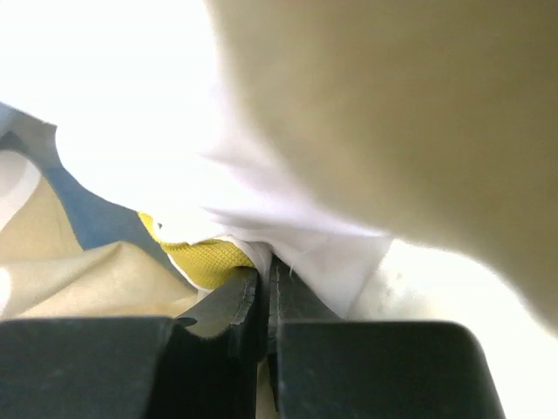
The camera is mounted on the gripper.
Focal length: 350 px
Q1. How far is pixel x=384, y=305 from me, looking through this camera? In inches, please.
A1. It's about 5.3 in away.

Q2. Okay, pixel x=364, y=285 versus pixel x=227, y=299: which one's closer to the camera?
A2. The nearer one is pixel x=227, y=299.

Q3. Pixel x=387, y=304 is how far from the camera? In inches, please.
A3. Looks like 5.3 in.

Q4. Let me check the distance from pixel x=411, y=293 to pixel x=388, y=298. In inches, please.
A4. About 0.4 in, straight-line.

